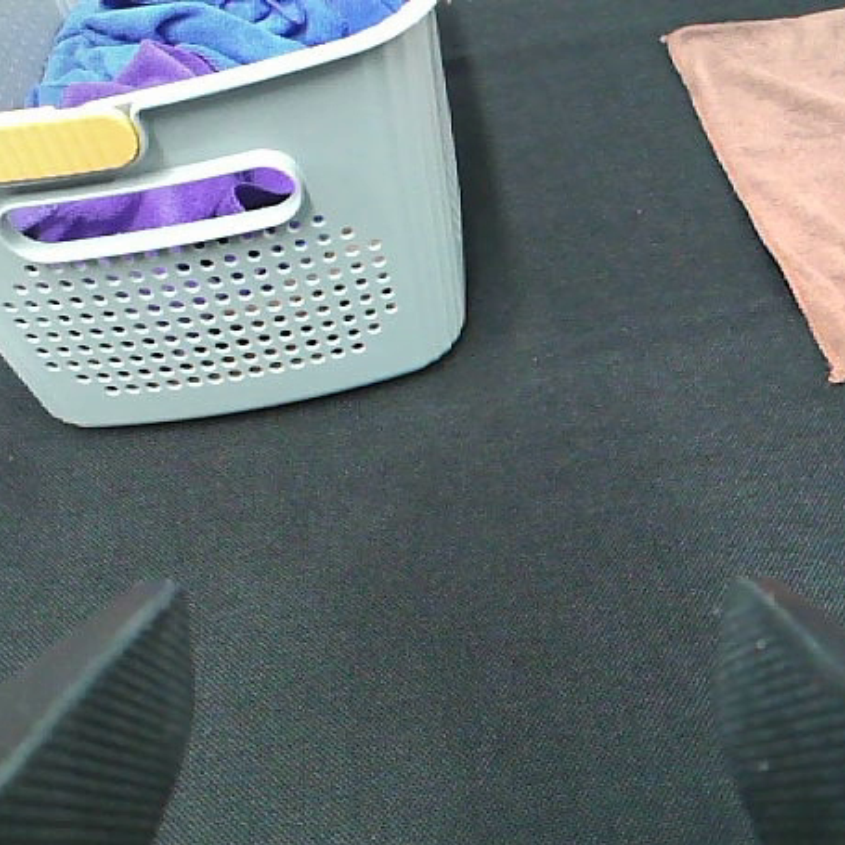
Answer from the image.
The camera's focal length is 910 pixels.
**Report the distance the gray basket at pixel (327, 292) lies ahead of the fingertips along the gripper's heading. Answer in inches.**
12.0 inches in the pointing direction.

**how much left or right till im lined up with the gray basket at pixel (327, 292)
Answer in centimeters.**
Maybe 5.2 centimeters to the left.

